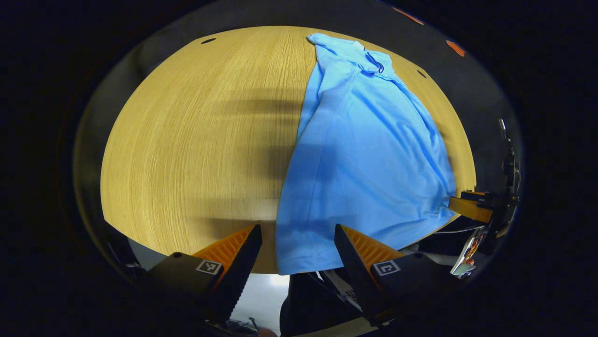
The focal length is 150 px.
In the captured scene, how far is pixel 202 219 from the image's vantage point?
0.142 m

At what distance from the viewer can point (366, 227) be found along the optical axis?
0.158 m

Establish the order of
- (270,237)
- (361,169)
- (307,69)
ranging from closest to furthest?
(270,237) → (361,169) → (307,69)

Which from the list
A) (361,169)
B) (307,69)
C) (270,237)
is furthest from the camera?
(307,69)

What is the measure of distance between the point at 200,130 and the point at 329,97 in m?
0.187

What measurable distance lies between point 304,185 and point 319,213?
0.038 meters

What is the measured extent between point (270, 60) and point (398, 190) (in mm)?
336

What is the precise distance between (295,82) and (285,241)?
252mm

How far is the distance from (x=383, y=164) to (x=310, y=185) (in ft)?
0.362

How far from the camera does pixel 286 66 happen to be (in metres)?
0.208

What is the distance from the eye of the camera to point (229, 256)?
84mm

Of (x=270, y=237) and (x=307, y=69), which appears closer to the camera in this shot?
(x=270, y=237)

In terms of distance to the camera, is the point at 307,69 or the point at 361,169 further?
the point at 307,69

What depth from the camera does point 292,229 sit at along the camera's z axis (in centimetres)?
14.7

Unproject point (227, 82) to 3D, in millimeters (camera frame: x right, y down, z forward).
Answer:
(-119, -169, 185)

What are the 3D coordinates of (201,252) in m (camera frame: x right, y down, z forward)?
(-0.075, 0.071, 0.080)

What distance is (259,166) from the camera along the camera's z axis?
165 millimetres

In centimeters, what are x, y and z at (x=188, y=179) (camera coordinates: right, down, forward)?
(-13.8, 1.2, 14.9)

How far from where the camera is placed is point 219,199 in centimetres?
15.1

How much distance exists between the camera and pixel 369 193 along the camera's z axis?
168 mm

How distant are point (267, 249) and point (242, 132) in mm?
162

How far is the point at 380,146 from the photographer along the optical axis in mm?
187
